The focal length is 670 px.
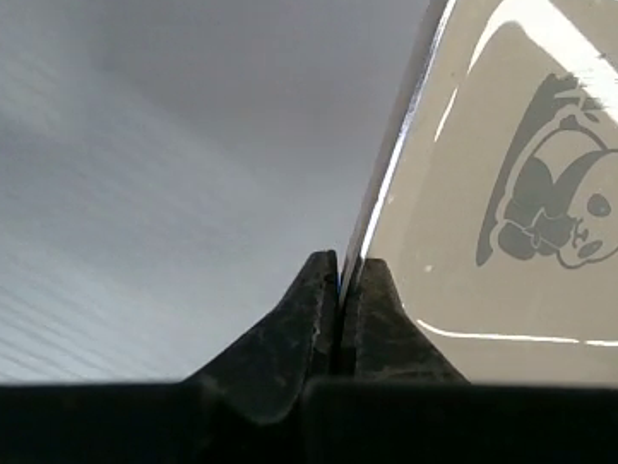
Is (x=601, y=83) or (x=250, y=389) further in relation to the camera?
(x=601, y=83)

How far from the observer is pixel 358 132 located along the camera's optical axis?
25.7 centimetres

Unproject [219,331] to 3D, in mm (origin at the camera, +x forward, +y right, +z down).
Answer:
(249, -31, 36)

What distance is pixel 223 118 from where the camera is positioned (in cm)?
22.9

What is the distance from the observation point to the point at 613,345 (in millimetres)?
214

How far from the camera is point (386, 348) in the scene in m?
0.092

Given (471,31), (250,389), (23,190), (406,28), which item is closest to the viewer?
(250,389)

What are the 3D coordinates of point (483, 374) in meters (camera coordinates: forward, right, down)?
(0.200, 0.053, 0.043)

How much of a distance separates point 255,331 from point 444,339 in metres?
0.103

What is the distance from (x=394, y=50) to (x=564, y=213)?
0.103m

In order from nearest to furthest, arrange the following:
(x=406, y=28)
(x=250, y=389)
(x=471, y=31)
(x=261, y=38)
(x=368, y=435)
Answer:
(x=368, y=435) < (x=250, y=389) < (x=471, y=31) < (x=261, y=38) < (x=406, y=28)

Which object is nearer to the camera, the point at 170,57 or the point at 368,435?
the point at 368,435

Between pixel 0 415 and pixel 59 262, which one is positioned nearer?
pixel 0 415

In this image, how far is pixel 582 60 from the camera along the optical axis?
169 millimetres

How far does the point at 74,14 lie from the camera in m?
0.200

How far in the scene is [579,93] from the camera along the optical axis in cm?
17.3

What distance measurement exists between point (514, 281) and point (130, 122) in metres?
0.127

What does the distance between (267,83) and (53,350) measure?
111 mm

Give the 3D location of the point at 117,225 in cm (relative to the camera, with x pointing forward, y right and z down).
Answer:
(22.1, -6.1, -0.3)

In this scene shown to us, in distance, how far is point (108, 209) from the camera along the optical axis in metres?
0.219

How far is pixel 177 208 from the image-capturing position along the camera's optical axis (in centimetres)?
23.0

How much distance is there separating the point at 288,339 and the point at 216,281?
15.0 centimetres
